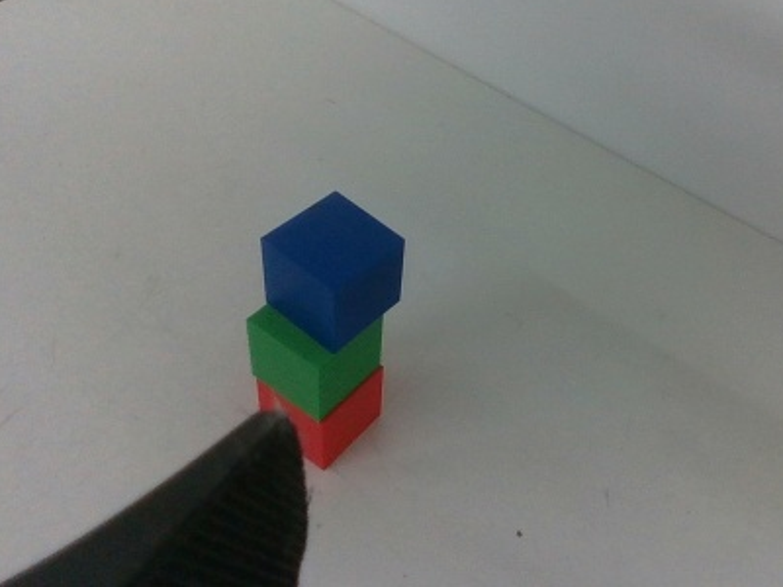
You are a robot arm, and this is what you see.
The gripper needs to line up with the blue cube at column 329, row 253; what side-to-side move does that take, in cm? Left 10.5 centimetres
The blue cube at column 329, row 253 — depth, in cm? Roughly 43.9 centimetres
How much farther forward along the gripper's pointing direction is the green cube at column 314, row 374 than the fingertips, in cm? Roughly 30.0 centimetres
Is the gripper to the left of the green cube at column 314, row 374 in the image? No
